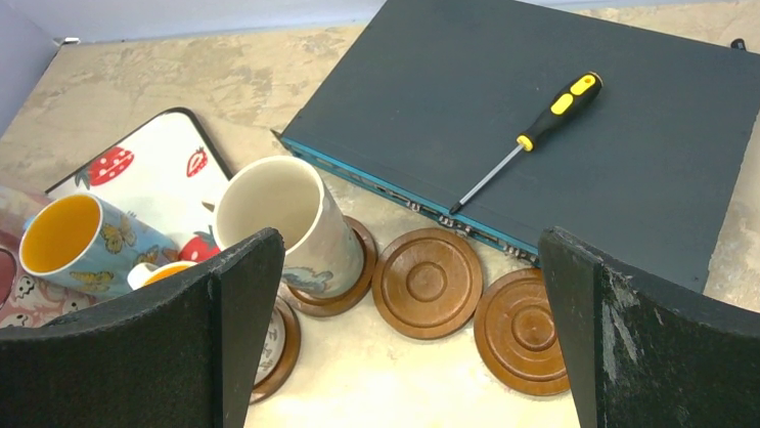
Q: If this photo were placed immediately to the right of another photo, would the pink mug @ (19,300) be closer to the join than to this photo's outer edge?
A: yes
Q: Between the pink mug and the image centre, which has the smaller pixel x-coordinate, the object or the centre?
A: the object
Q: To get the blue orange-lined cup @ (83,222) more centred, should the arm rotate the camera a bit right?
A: no
